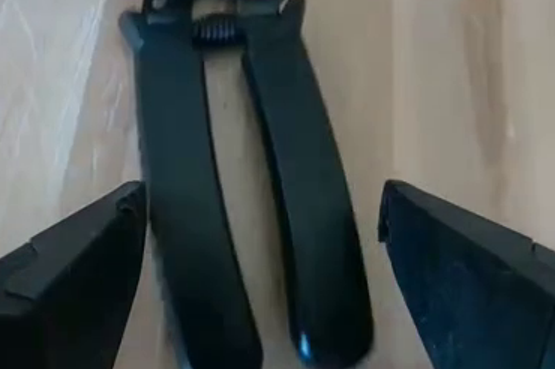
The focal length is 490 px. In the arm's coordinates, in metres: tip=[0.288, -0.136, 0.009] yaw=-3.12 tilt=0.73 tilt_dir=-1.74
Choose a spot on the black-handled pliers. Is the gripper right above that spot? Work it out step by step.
Black-handled pliers: pixel (186, 191)
Going straight down, the gripper lands at: (255, 216)
Error right in the picture ≈ -0.019 m
Error up in the picture ≈ 0.003 m
Picture right, in the arm's axes = (cos(yaw), sin(yaw)) = (cos(-3.12), sin(-3.12)) = (-1.000, -0.022)
Picture up, in the arm's axes = (-sin(yaw), cos(yaw)) = (0.022, -1.000)
Move = error right · picture right + error up · picture up = -0.019 · (-1.000, -0.022) + 0.003 · (0.022, -1.000) = (0.019, -0.003) m
Target = tip + move = (0.288, -0.136) + (0.019, -0.003) = (0.307, -0.139) m
Length of the move = √(0.019² + (-0.003)²) = 0.019 m
Lined up (within 0.02 m)? 0.019 < 0.02, so yes
